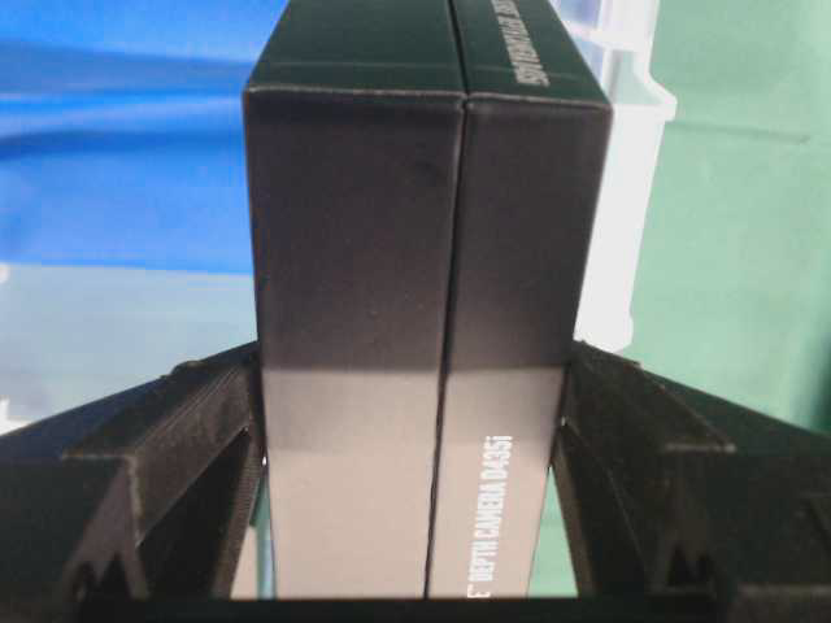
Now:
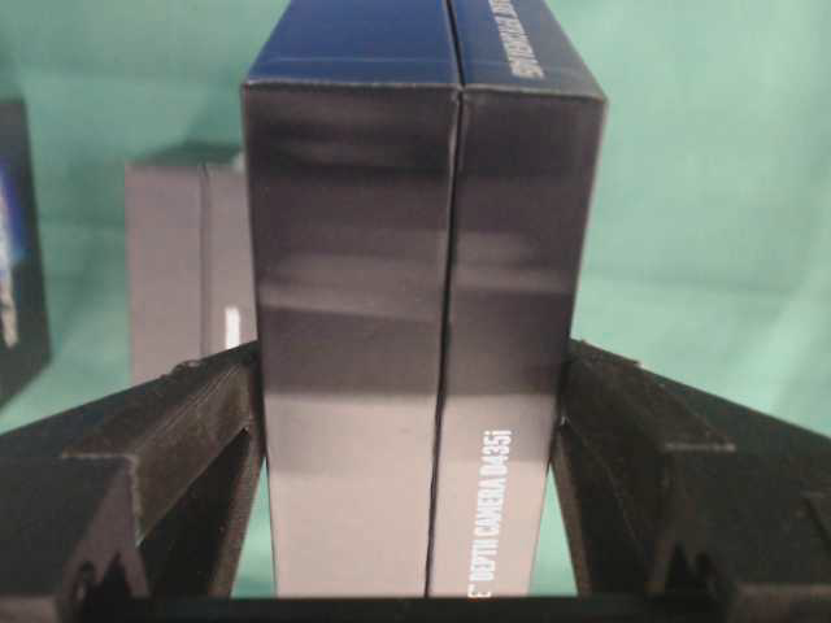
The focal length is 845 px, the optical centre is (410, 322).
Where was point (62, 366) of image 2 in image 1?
hidden
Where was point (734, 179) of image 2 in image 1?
hidden
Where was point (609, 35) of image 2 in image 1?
hidden
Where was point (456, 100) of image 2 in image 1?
moved
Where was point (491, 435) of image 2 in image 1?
moved
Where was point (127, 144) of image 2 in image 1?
hidden
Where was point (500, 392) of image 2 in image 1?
moved
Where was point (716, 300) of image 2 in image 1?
hidden
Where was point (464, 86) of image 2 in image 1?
moved
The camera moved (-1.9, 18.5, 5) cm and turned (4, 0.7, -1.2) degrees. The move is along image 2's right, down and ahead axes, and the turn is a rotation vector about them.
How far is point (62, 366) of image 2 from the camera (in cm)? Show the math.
Same point in image 1: hidden, so can't triangulate
Estimated depth ~ 46.1 cm
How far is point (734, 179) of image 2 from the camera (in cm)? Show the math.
Same point in image 1: hidden, so can't triangulate
Estimated depth ~ 43.4 cm
